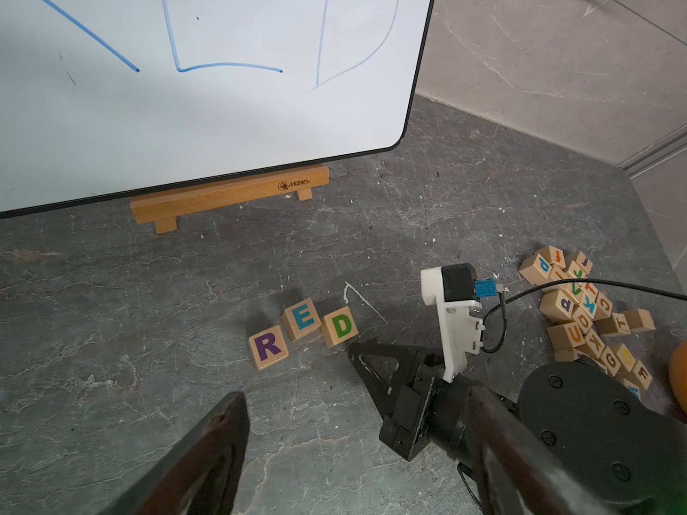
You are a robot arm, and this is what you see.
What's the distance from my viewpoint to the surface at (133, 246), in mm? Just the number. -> 297
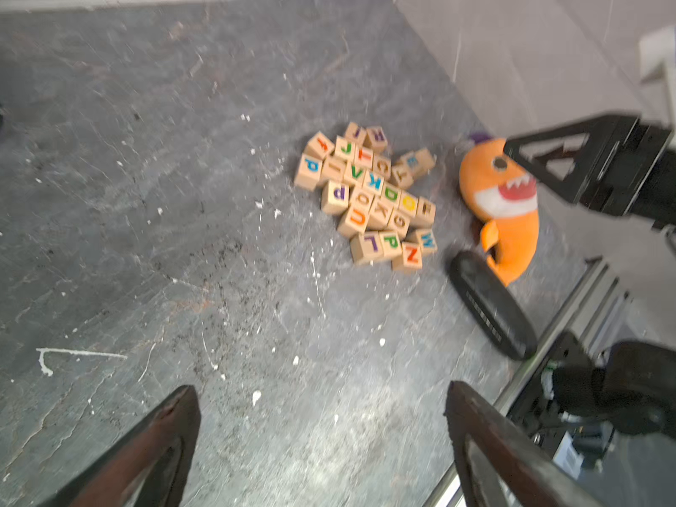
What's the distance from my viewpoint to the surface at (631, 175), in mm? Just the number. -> 234
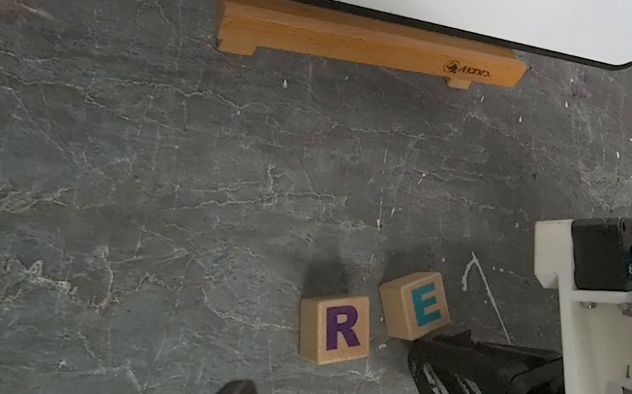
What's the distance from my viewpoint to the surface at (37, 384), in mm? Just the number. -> 275
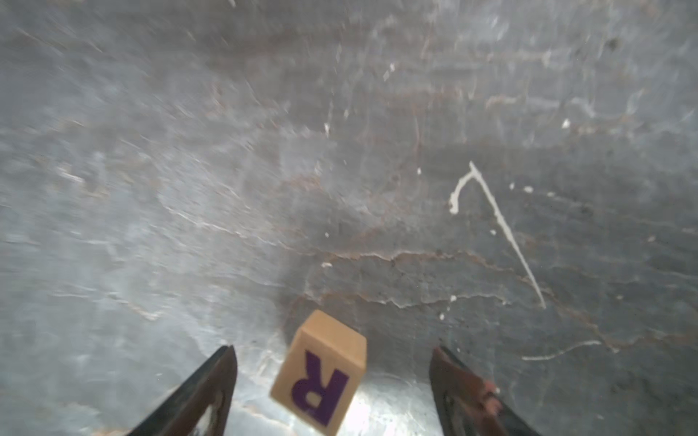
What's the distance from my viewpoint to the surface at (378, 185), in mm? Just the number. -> 127
